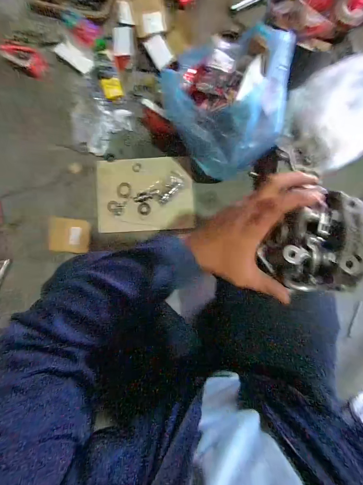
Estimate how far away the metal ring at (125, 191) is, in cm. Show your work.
Endpoints: (124, 182), (124, 198)
Actual span ≈ 4.9 cm
Span in pixels = 198 − 182 = 16 px
Focal length ≈ 240 px
Depth = focal length × actual span ÷ span in pixels = 240 × 4.9 ÷ 16 = 73.5 cm
